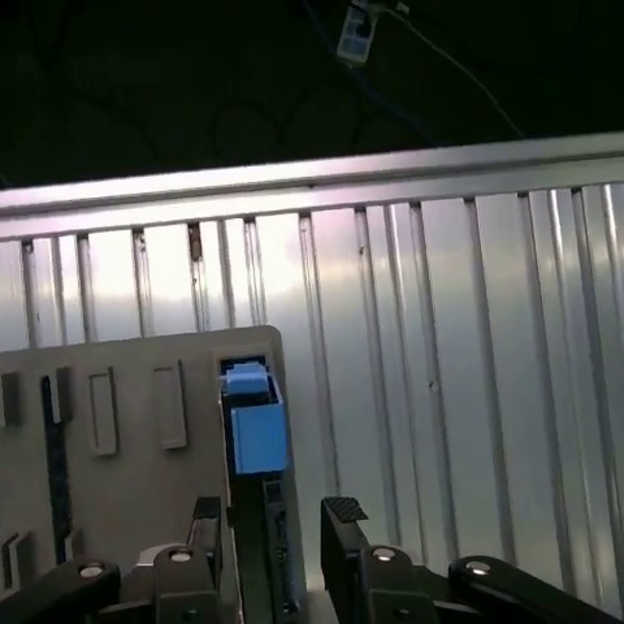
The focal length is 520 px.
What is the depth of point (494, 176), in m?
0.369
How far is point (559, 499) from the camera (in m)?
0.365
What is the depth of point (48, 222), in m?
0.368
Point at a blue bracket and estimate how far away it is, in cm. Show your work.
Location: (260, 428)
Edges: (248, 363), (265, 472)
Apparent span = sqrt((265 - 248)^2 + (472 - 363)^2) = 110 px
Actual span: about 4.3 cm
Depth = focal length * actual span / apparent span = 520 * 4.3 / 110 = 20.3 cm
